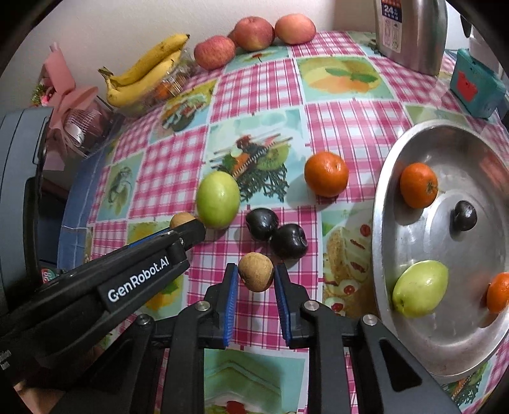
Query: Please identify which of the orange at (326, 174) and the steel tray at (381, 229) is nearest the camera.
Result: That's the steel tray.
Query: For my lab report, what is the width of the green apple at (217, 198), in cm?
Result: roughly 3.8cm
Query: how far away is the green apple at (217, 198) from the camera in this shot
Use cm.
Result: It's about 15.2cm away.
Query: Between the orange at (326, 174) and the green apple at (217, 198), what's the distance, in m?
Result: 0.085m or so.
